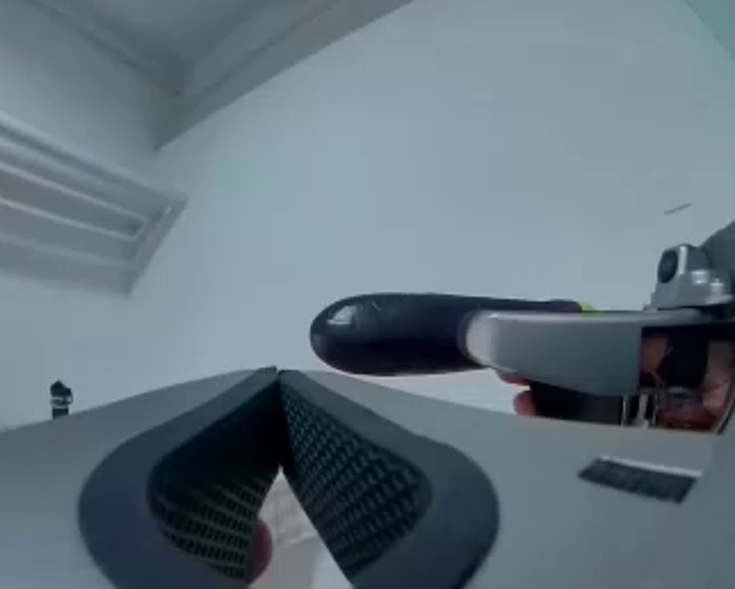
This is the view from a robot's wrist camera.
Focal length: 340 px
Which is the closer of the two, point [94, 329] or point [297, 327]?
Point [297, 327].

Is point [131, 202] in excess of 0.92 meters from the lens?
Yes.

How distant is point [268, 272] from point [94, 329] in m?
About 1.1 meters.

